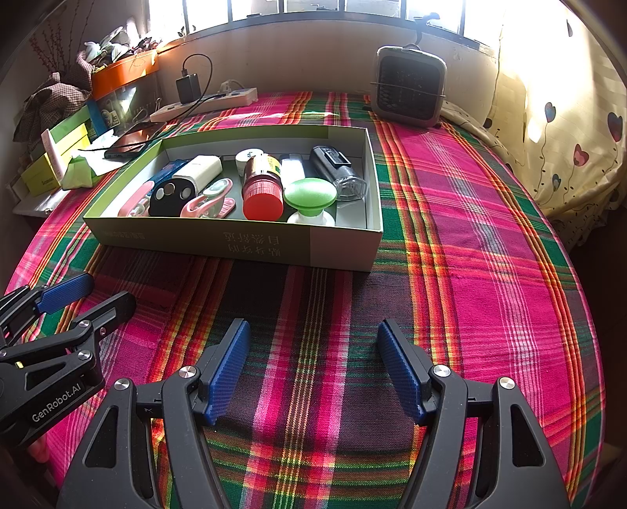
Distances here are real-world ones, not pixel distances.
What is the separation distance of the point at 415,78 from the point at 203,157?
12.53 inches

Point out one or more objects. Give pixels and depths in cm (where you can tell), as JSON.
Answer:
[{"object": "curtain", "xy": [568, 117]}, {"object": "red-capped brown bottle", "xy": [261, 183], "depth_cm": 15.2}, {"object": "green cardboard box", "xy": [234, 239], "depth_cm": 13.4}, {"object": "small grey heater", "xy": [410, 91], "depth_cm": 27.6}]

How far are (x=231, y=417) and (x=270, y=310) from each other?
0.06 m

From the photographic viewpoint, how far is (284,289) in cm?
13.9

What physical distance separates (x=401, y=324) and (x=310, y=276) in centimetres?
6.0

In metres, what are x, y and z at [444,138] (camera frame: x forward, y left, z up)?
(0.303, -0.209, 0.196)

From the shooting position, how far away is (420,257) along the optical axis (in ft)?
0.50

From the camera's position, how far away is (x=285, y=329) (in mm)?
124

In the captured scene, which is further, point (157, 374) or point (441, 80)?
point (441, 80)

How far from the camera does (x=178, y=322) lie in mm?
125

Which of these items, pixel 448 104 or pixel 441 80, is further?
pixel 448 104

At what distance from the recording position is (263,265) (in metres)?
0.15

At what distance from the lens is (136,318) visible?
12.4 centimetres

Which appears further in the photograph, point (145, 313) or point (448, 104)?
point (448, 104)

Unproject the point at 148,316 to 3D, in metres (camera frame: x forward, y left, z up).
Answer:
(0.126, 0.105, -0.034)

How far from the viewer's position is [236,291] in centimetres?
13.9

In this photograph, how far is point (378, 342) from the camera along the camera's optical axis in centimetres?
11.5
